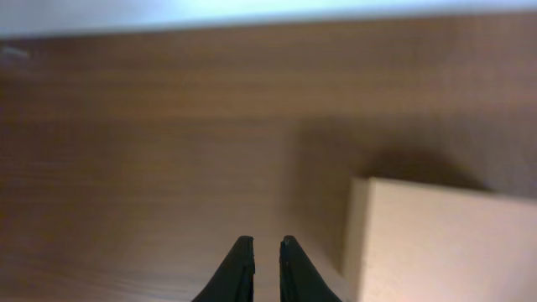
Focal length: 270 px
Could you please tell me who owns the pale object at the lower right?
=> I'm afraid the photo can't tell me who owns it.
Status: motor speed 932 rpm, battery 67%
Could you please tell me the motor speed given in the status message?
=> The motor speed is given as 932 rpm.
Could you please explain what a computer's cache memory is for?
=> Cache memory keeps frequently used data close to the processor so it can be reached more quickly.
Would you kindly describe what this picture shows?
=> It is a blurry view of a brown, wood-like surface with a pale, straight-edged object at the lower right, two dark gripper tips at the bottom and a bright strip along the top.
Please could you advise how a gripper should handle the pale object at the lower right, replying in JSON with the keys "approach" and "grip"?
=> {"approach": "move in slowly and get a clearer view first", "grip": "close gently on opposite sides, as its material is unclear"}
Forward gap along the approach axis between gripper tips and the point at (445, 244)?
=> 11.7 cm
